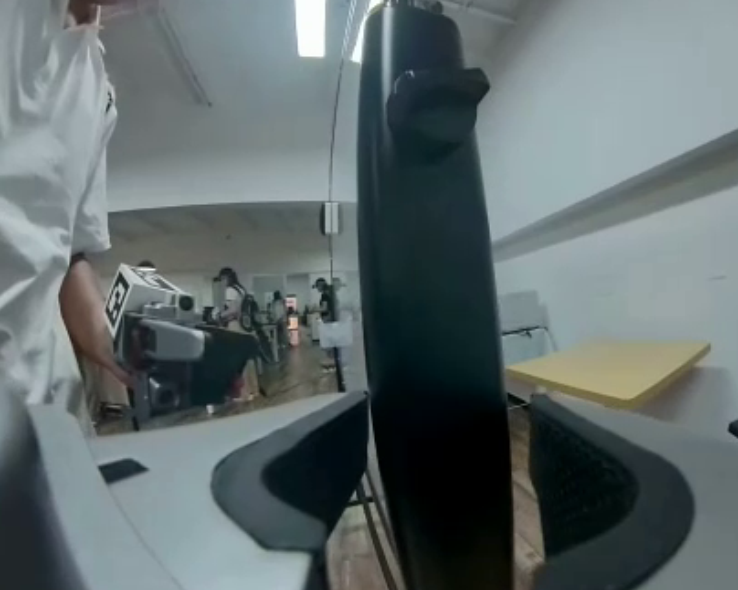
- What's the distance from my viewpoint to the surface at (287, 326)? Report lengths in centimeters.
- About 518.4 cm.
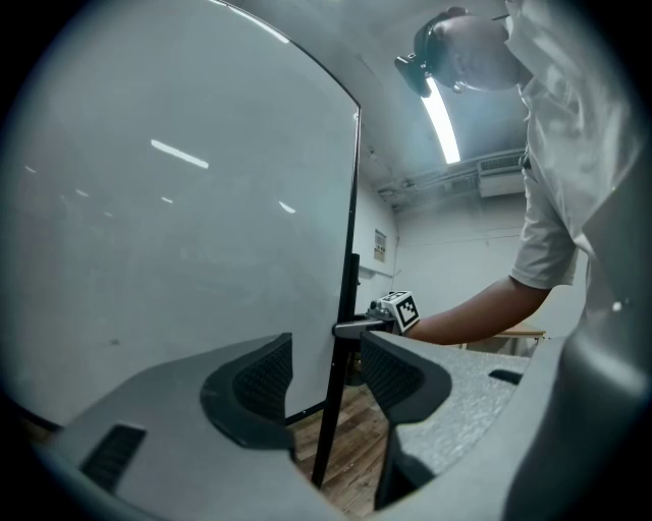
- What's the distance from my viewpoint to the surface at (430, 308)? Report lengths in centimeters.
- About 263.5 cm.
